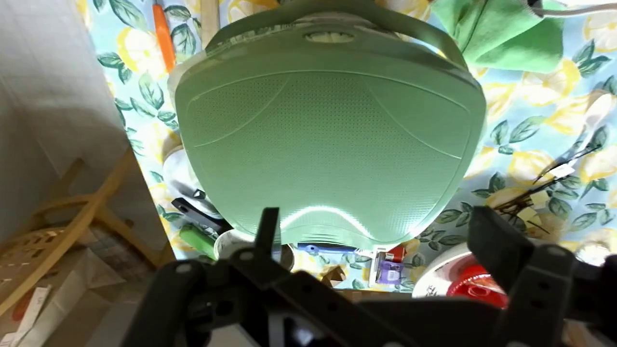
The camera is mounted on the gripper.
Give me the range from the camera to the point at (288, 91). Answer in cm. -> Estimated at 28.0 centimetres.
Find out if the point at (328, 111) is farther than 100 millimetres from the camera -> yes
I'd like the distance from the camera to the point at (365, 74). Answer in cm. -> Roughly 26.5 centimetres.
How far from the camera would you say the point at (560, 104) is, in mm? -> It's 512 millimetres away.
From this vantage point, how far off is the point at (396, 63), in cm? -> Depth: 26.1 centimetres.
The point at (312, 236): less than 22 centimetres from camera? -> no
